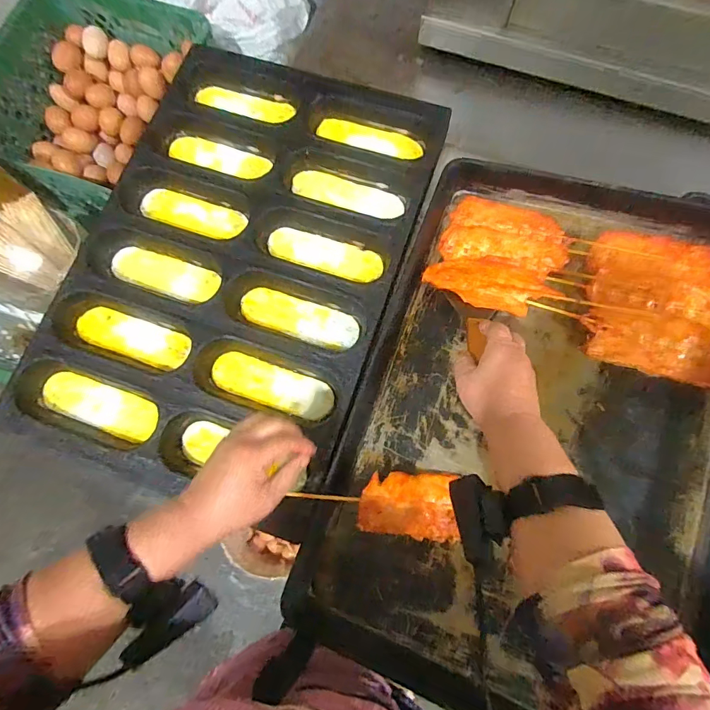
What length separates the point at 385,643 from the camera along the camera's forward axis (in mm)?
449

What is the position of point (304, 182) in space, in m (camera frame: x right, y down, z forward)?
(-0.072, -0.247, 0.594)

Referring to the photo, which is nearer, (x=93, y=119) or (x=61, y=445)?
(x=61, y=445)

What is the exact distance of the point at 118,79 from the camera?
79.3 cm

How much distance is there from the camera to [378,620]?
456 mm

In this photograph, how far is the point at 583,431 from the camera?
0.471m

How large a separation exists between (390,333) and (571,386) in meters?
0.225

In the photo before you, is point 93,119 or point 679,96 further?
point 93,119

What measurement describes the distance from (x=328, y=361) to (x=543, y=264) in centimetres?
30.3

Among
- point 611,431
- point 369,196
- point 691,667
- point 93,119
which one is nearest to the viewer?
point 691,667

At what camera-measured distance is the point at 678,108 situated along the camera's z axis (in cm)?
67.7

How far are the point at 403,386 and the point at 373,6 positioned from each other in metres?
0.676

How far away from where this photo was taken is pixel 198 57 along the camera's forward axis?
0.619 metres

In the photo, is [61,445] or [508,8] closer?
[61,445]

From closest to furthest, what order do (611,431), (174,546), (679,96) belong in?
1. (174,546)
2. (611,431)
3. (679,96)

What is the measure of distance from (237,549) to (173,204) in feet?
2.587

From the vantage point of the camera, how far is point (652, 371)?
1.545 ft

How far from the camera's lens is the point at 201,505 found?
0.352 m

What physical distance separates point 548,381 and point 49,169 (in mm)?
886

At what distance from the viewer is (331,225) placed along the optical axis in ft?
1.767

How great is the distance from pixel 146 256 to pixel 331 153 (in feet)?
0.994

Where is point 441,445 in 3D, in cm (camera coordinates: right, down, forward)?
(10.7, 11.2, 49.9)

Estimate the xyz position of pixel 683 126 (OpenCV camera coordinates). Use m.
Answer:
(0.560, -0.389, 0.693)
